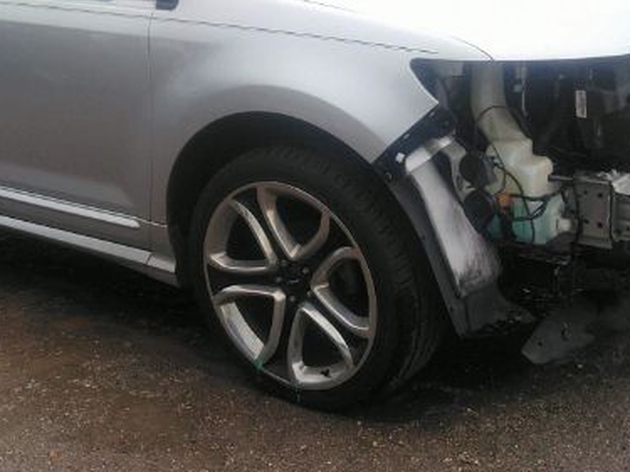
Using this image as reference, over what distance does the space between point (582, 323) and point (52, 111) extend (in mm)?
1954

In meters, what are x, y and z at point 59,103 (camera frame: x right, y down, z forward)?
(-0.92, -0.48, 4.07)

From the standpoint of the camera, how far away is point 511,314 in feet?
11.4

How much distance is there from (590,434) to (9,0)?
2525 millimetres

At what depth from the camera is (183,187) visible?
3.81 meters

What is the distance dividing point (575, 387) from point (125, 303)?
6.08 feet

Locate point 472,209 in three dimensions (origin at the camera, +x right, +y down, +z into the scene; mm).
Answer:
(438, -78, 3297)

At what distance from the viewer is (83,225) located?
13.7 ft

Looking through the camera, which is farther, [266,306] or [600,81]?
[266,306]

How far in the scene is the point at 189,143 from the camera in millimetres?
3686

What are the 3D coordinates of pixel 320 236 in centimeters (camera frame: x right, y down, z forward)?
(1, 0, 350)

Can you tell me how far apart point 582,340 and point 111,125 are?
168cm

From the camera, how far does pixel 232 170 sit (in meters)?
3.60

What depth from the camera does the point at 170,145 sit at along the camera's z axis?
3.75m

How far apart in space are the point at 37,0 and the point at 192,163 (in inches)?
37.6

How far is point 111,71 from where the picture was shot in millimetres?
3866

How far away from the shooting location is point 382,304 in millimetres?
3390

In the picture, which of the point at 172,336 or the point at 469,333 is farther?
the point at 172,336

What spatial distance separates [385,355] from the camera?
3.44 metres

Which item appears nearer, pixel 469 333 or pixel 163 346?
pixel 469 333

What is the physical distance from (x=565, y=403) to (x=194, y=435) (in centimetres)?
115
